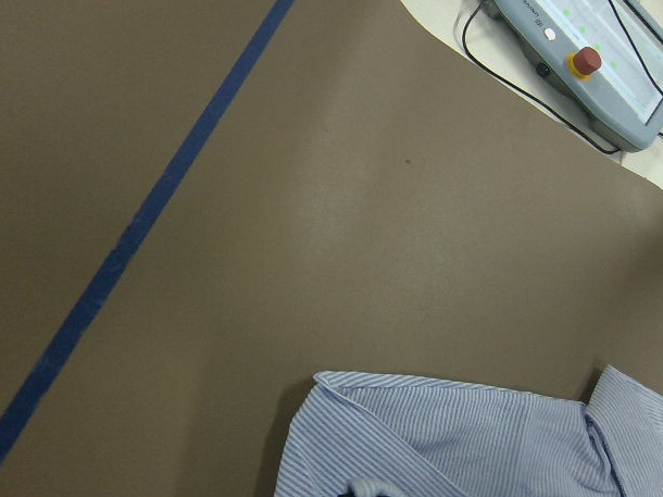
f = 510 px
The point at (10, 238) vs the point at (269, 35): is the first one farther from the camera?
no
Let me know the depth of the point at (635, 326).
37.4 cm
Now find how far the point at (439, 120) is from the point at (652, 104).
41.2 cm
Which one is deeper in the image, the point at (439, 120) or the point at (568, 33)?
the point at (568, 33)
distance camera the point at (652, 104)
61.4 cm
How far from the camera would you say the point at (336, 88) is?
33.1 cm
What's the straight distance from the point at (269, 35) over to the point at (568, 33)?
43.2 cm
